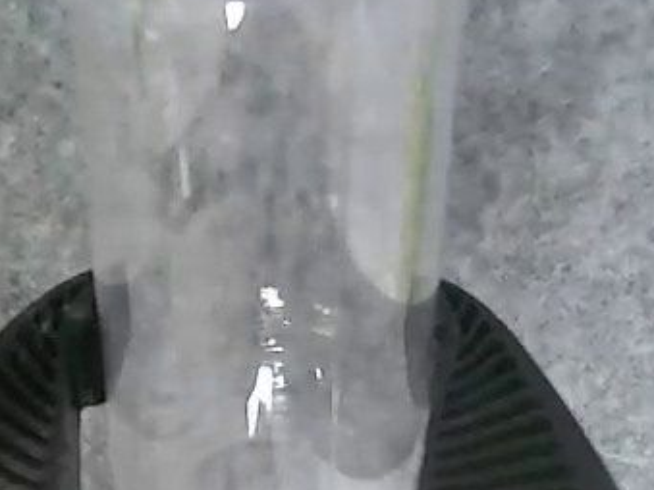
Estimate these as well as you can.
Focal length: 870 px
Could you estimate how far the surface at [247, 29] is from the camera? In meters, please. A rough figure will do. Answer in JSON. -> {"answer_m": 0.11}
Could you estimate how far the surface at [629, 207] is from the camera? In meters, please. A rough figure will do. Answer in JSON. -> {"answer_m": 0.15}
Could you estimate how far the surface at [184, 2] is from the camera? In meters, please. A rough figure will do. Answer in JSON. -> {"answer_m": 0.11}
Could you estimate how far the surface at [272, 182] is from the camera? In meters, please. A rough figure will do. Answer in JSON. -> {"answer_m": 0.12}
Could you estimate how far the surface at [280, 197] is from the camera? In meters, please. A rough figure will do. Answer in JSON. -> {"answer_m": 0.12}
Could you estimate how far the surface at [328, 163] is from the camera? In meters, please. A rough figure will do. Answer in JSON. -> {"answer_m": 0.12}
